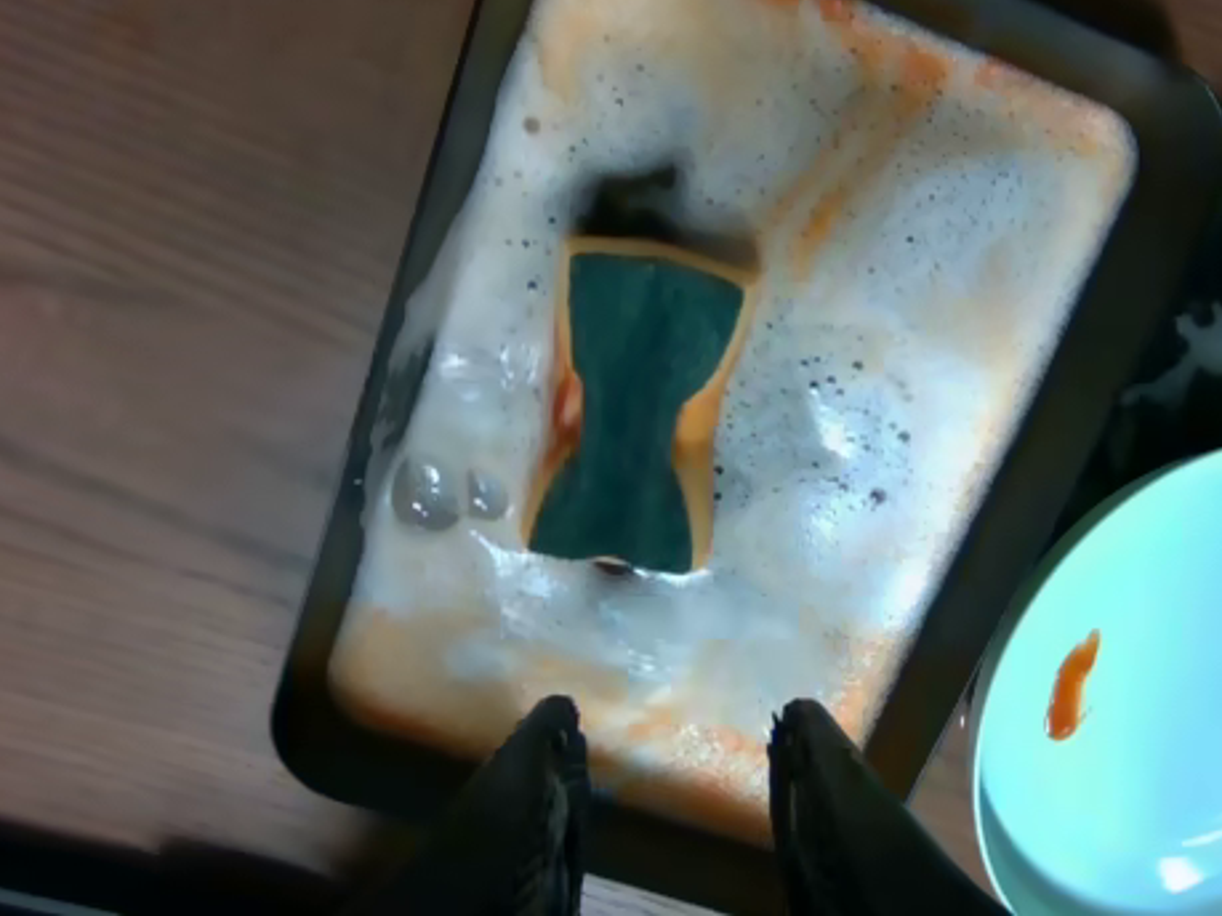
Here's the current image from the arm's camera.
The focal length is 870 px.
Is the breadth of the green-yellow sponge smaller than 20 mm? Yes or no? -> no
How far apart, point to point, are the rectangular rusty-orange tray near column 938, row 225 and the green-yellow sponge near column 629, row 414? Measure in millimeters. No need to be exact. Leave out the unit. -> 104
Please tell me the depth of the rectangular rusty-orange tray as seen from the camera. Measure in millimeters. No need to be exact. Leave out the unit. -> 249
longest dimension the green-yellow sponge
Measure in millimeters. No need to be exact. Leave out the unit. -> 90
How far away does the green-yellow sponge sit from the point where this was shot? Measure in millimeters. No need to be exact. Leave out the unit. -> 237
